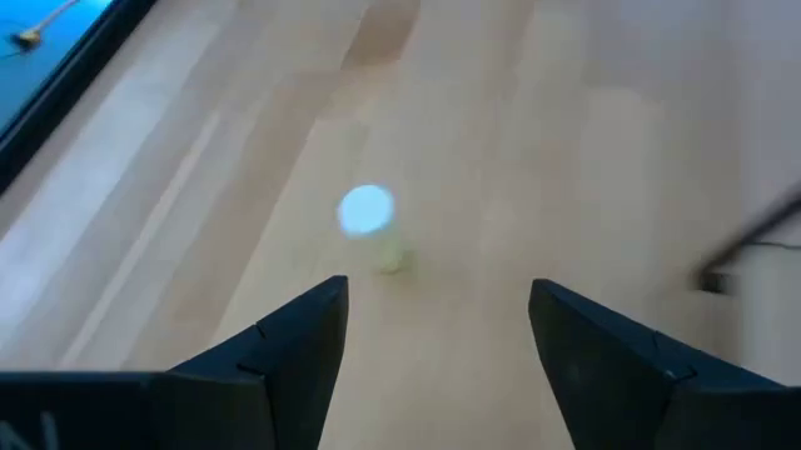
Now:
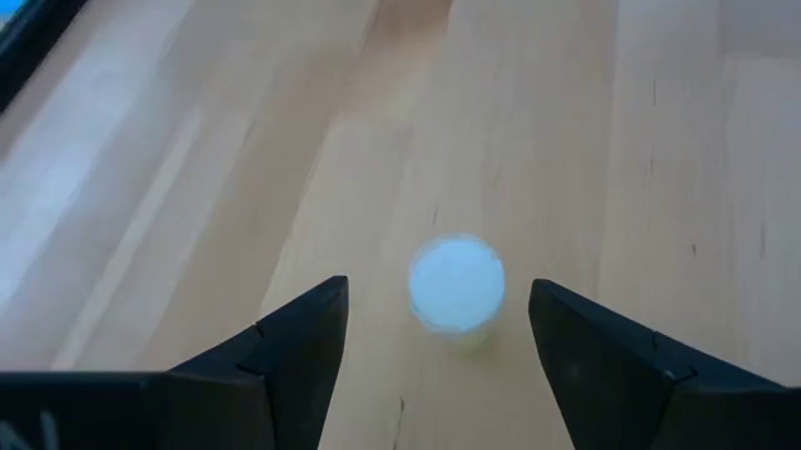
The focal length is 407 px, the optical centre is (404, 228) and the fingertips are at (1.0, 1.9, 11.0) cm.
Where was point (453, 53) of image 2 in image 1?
[404, 75]
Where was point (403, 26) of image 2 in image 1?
[371, 54]
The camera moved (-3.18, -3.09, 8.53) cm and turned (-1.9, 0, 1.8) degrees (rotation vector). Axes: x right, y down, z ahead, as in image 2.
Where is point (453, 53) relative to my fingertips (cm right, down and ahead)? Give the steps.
Same point in image 1: (404, 75)
Lens distortion: small
Corrected for the turn = (404, 75) rotated by (1.9, 0, -1.8) degrees = (399, 59)
Shift in x = 399 - 453 = -54 px
Pixels from centre = 399 - 404 = -5 px
Depth = (focal length * move right - pixels from centre * move ahead) / shift = (407 * (-3.18) - (-5) * 8.53) / (-54) = (-1294.26 - (-42.65)) / (-54) = -1251.61 / (-54) = 23.2 cm
Right of the camera ≈ 2.8 cm
Down from the camera ≈ -10.1 cm
Offset = (right, down, depth) - fingertips = (2.8, -10.1, 23.2) - (1.0, 1.9, 11.0) = (1.8, -12.0, 12.2) cm
Between the fingers? no
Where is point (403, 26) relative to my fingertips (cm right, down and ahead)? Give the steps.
Same point in image 1: (371, 54)
Lens distortion: small
Corrected for the turn = (371, 54) rotated by (1.9, 0, -1.8) degrees = (365, 39)
Shift in x = 365 - 403 = -38 px
Pixels from centre = 365 - 404 = -39 px
Depth = (focal length * move right - pixels from centre * move ahead) / shift = (407 * (-3.18) - (-39) * 8.53) / (-38) = (-1294.26 - (-332.67)) / (-38) = -961.59 / (-38) = 25.3 cm
Right of the camera = (x - centre x) * depth / focal length = (403 - 404) * 25.3 / 407 = -0.1 cm
Down from the camera = (y - centre y) * depth / focal length = (26 - 228) * 25.3 / 407 = -12.6 cm
Offset = (right, down, depth) - fingertips = (-0.1, -12.6, 25.3) - (1.0, 1.9, 11.0) = (-1.1, -14.5, 14.3) cm
Between the fingers? no
